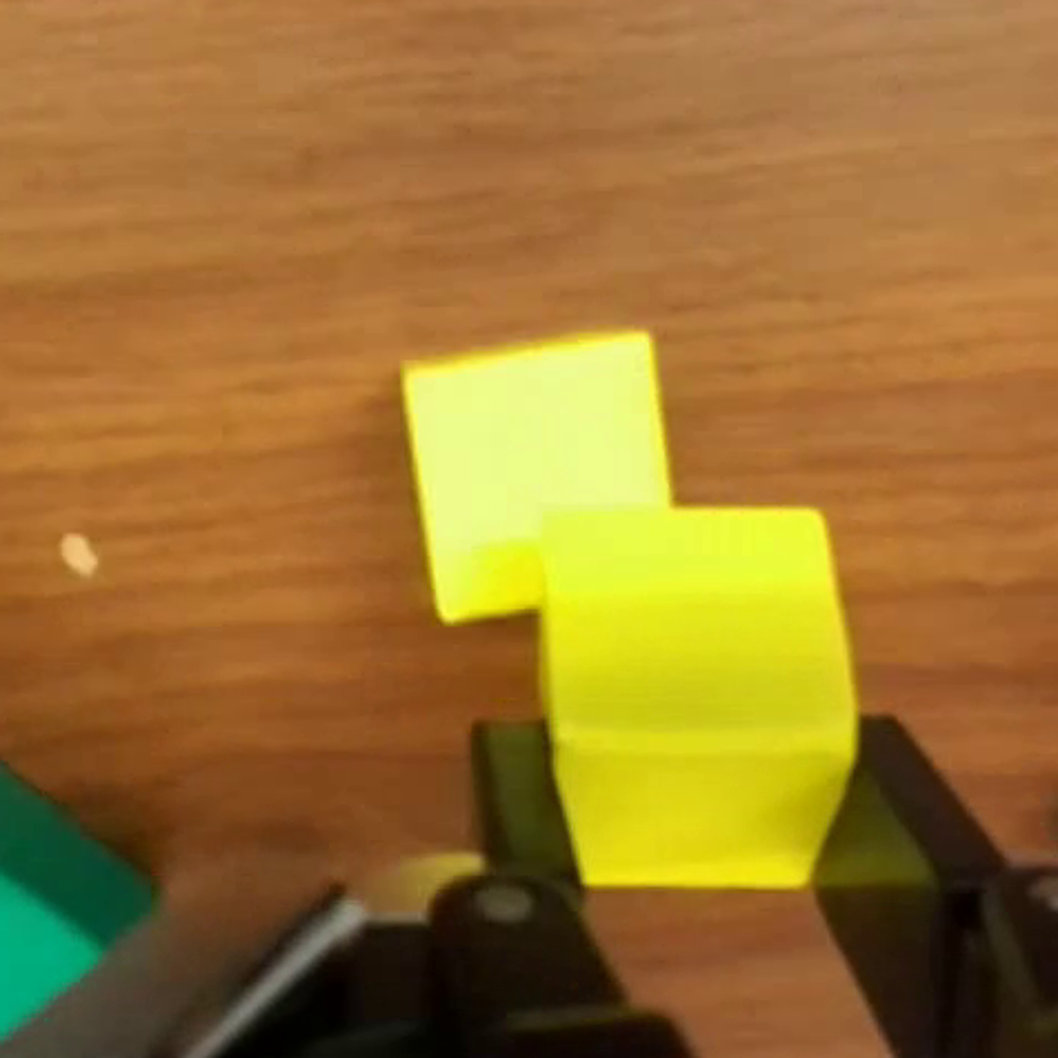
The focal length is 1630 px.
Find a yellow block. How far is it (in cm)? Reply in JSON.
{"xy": [530, 418], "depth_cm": 18.3}
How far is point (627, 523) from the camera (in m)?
0.172
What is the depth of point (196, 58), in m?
0.205
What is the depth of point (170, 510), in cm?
21.7
